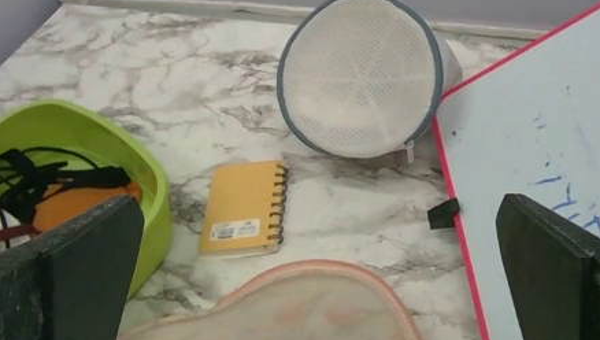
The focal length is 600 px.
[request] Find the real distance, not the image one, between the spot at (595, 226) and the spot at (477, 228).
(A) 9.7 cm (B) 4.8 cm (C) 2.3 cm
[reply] A
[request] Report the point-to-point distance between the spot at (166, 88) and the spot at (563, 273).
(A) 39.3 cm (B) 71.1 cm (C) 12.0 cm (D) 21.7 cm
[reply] B
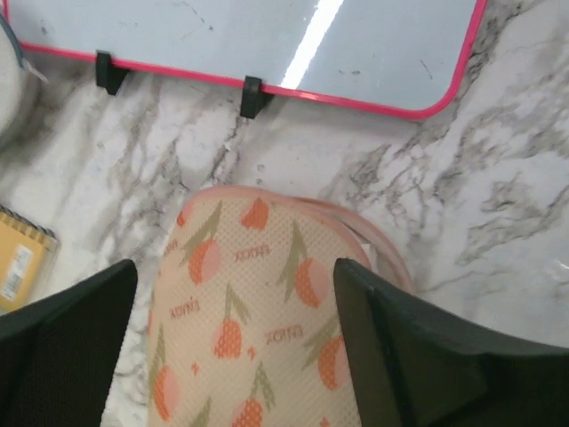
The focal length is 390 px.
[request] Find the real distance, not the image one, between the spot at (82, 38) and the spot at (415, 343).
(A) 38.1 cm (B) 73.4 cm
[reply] A
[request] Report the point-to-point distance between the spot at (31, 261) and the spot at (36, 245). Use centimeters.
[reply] 1.5 cm.
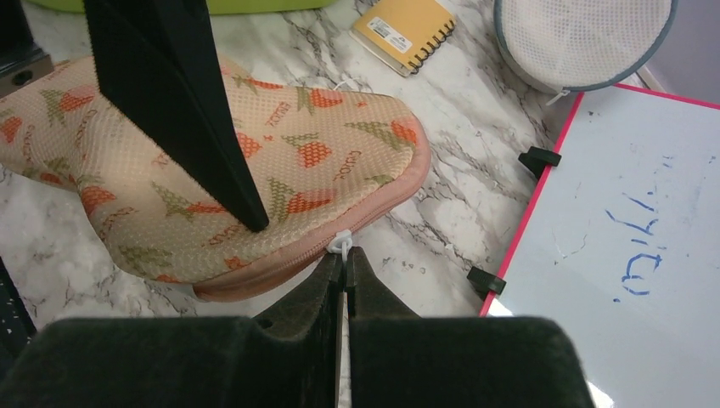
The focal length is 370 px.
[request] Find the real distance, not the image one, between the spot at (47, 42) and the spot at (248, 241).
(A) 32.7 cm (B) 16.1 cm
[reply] A
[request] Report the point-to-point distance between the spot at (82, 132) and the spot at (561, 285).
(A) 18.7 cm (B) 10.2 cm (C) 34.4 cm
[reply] C
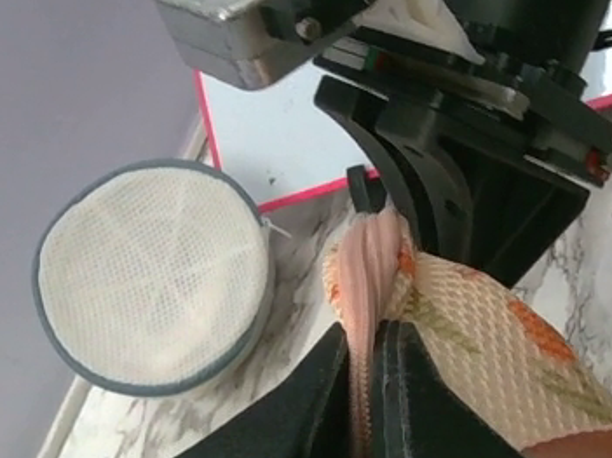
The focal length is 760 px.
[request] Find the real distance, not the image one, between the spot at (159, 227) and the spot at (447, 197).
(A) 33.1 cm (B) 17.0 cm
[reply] A
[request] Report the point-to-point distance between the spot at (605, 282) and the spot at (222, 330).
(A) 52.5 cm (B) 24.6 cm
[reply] B
